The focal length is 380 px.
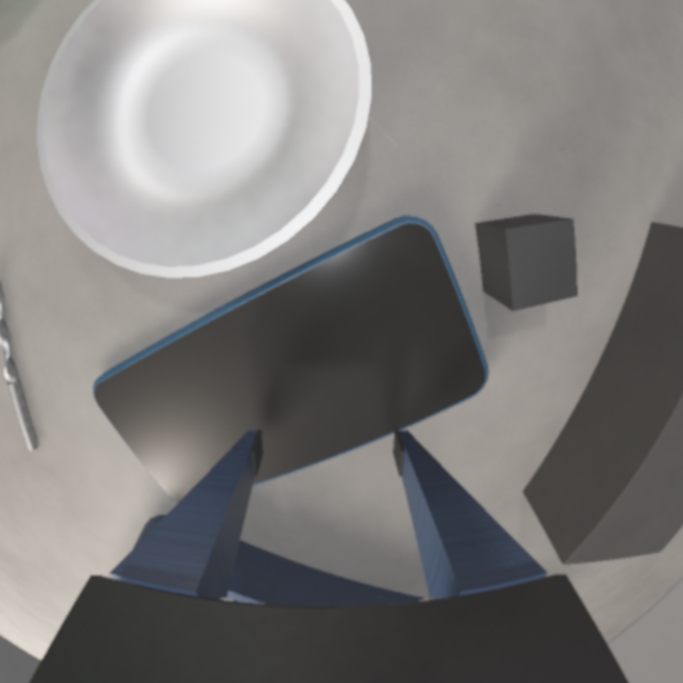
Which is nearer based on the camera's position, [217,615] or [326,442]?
[217,615]

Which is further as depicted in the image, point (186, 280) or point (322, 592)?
point (322, 592)

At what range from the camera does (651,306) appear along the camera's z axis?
117mm

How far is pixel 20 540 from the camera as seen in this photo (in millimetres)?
194

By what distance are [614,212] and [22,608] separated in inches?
24.87

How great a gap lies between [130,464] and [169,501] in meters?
0.027

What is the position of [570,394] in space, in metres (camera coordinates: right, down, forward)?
(0.104, 0.026, 0.150)

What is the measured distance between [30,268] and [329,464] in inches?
6.19

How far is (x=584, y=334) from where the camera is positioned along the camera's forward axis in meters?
0.139

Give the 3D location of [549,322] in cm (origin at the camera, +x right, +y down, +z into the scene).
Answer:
(8.4, -0.7, 13.7)

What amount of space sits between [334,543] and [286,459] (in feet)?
0.223

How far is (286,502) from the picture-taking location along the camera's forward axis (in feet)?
0.545

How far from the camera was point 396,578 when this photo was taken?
193 mm

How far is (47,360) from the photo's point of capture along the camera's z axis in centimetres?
13.8

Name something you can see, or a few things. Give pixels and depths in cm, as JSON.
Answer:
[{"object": "bowl", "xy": [203, 110], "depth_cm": 10.2}, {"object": "box", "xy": [657, 402], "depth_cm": 10.5}, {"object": "phone", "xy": [305, 362], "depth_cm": 13.1}, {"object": "cube", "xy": [527, 260], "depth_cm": 10.2}]

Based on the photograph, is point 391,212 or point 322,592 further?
point 322,592

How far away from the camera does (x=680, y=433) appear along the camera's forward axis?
100mm

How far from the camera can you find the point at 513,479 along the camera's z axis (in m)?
0.166
